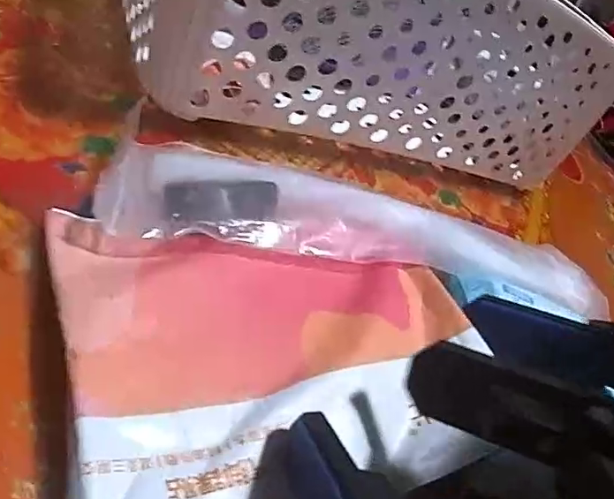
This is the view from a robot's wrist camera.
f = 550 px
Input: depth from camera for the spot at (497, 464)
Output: 15.6 centimeters
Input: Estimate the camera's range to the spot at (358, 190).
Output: 21.4 centimeters
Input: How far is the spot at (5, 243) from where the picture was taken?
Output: 15.3 centimeters
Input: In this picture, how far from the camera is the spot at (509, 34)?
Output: 22.7 centimeters
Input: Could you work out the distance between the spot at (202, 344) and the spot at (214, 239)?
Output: 4.0 centimeters
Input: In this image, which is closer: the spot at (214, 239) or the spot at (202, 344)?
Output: The spot at (202, 344)
